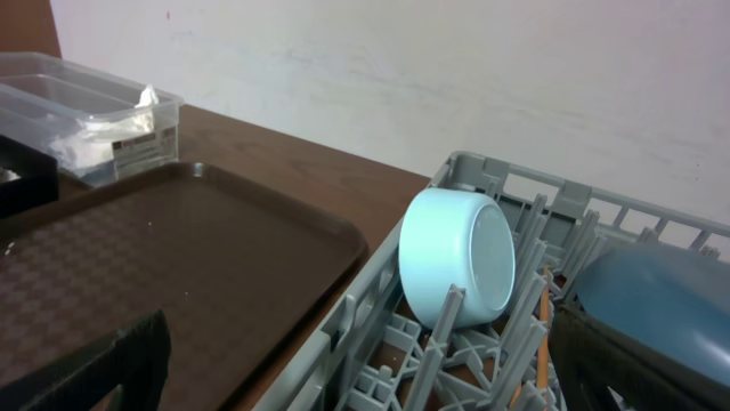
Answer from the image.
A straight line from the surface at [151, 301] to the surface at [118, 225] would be 12.9 centimetres long.
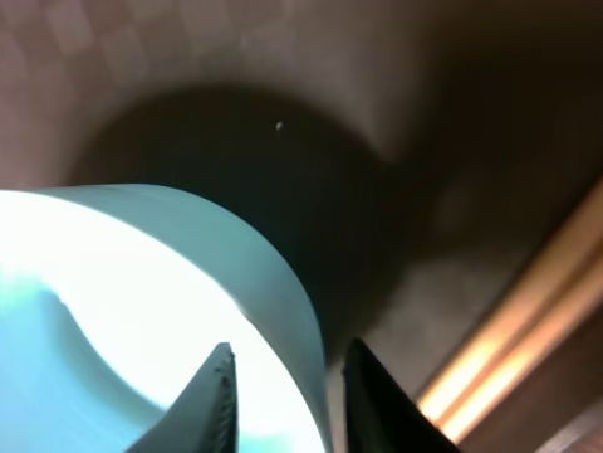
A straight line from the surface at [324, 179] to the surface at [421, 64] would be 3.6 centimetres long.
